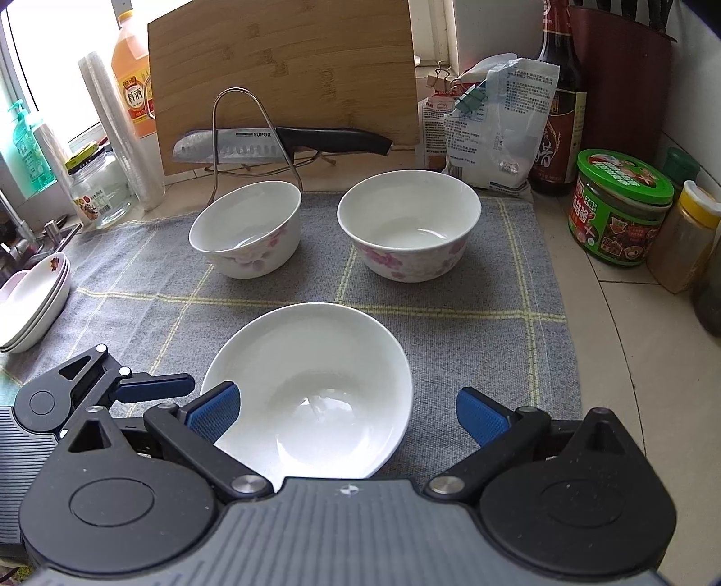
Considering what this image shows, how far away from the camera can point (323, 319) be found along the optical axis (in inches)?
7.59

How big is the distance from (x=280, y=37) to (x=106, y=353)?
36.5cm

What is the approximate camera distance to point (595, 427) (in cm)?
6.8

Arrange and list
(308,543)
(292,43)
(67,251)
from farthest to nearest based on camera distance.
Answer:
(67,251) → (292,43) → (308,543)

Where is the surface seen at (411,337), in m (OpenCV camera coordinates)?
(0.043, 0.019, 0.231)

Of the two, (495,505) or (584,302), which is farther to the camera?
(584,302)

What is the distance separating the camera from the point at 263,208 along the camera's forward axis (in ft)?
1.060

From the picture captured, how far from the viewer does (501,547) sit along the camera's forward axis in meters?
0.039

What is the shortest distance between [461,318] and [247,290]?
184mm

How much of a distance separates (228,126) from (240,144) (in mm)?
30

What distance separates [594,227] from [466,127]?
16.5 centimetres

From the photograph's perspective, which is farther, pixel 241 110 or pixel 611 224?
pixel 241 110

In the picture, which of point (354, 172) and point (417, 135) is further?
point (354, 172)

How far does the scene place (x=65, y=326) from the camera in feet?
1.031

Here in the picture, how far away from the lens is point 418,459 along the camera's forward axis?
0.176 meters

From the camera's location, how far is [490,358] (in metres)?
0.210

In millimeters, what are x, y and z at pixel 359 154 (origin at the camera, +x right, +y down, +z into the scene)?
(15, -220, 439)

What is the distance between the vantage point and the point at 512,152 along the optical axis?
28.4cm

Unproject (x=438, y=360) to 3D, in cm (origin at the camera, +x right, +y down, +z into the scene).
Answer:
(5.9, 3.3, 21.5)

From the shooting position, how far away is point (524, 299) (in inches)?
9.14

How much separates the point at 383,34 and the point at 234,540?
0.400 metres

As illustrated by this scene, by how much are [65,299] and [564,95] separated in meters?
0.639

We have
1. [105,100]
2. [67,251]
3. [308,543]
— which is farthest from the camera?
[67,251]
